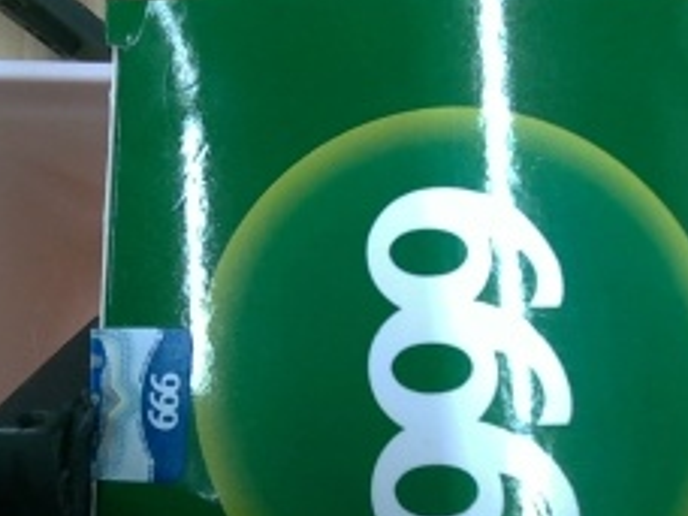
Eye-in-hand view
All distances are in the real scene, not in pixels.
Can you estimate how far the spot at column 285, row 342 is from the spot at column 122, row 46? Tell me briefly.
Roughly 40mm in a straight line.

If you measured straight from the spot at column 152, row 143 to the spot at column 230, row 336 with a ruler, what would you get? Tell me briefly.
Estimated: 24mm.

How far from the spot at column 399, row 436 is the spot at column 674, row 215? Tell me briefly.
Somewhere around 39mm.

